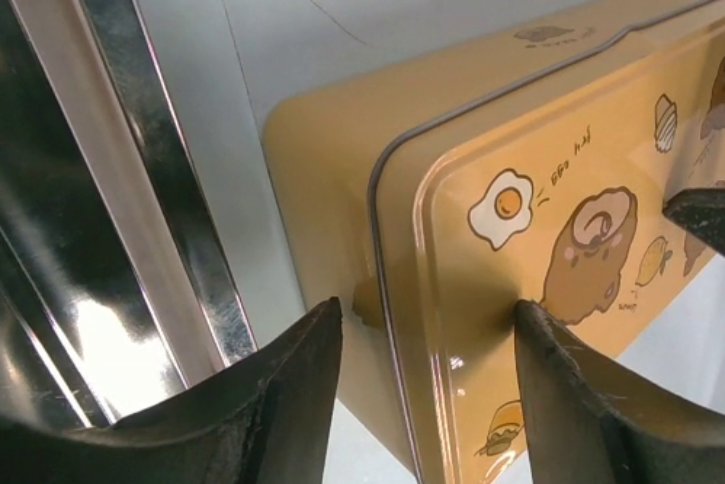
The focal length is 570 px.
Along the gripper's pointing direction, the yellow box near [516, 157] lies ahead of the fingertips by 13 mm.
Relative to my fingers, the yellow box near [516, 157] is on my right.
